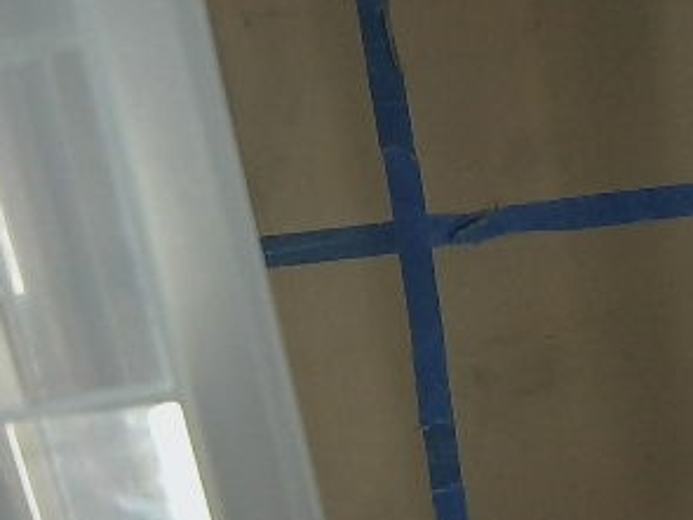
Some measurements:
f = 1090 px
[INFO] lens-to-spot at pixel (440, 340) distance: 33 centimetres.
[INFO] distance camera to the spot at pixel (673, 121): 30 centimetres.
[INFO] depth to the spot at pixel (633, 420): 33 centimetres.
